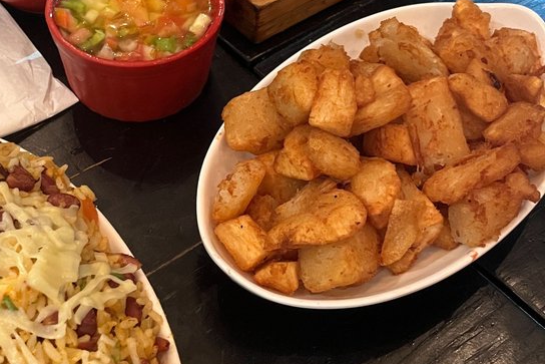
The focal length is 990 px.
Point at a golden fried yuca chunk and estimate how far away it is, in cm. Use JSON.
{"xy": [317, 217], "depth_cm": 47.1}
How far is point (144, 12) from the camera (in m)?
0.588
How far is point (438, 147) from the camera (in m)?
0.499
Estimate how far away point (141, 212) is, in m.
0.552
